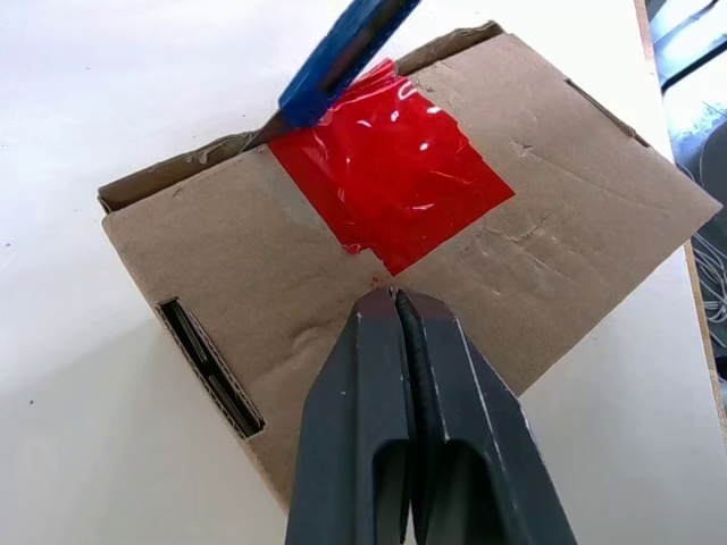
Is the point at [393, 360] or is the point at [353, 161] the farther one from the camera?
Answer:
point at [353, 161]
What's the depth to the point at [210, 285] in mm?
Answer:
99
Less than 70 millimeters between the lens and the point at [398, 276]?
Answer:
no
From the camera, how far is the point at [527, 229] in mm?
Answer:
117
